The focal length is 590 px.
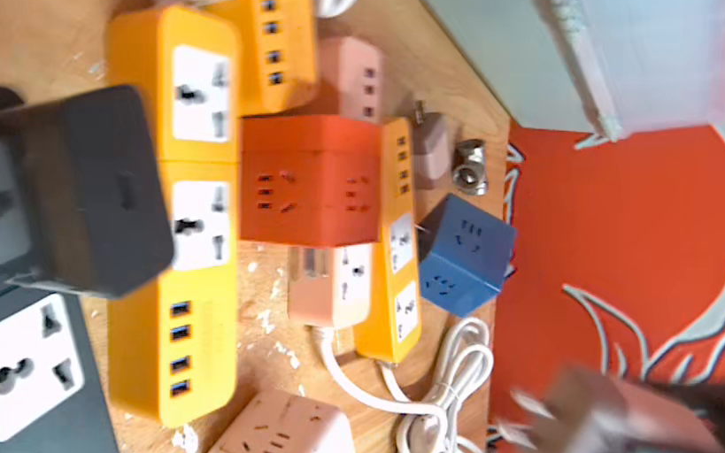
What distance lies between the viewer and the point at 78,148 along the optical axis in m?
0.13

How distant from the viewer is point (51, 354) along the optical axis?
0.18m

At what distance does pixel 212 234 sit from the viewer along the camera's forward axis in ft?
0.81

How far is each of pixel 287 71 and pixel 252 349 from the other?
14.4 centimetres

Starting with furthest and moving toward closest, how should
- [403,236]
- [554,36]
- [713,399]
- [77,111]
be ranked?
[554,36]
[403,236]
[713,399]
[77,111]

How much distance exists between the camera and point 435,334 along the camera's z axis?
1.936 ft

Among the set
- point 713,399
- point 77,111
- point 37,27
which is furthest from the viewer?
point 713,399

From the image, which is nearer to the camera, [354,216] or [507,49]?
[354,216]

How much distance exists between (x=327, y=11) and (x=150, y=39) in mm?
127

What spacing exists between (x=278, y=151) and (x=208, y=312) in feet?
0.27

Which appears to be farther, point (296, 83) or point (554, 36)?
point (554, 36)

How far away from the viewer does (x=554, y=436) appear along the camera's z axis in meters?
0.22

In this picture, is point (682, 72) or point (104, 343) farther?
point (682, 72)

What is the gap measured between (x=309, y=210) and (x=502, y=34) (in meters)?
0.31

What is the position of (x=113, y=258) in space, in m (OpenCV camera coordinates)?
(-0.063, 0.008, 0.141)

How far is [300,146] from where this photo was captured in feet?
0.92

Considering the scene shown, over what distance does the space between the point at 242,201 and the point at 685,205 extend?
610mm

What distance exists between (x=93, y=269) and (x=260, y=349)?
0.21 metres

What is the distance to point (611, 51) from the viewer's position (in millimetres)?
530

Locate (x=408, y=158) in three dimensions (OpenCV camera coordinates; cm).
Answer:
(2.6, -4.3, 42.5)

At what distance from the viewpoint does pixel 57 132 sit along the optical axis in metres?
0.13

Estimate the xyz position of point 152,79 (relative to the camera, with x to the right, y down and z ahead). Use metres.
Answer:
(-0.081, -0.053, 0.218)

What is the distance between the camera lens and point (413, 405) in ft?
1.57
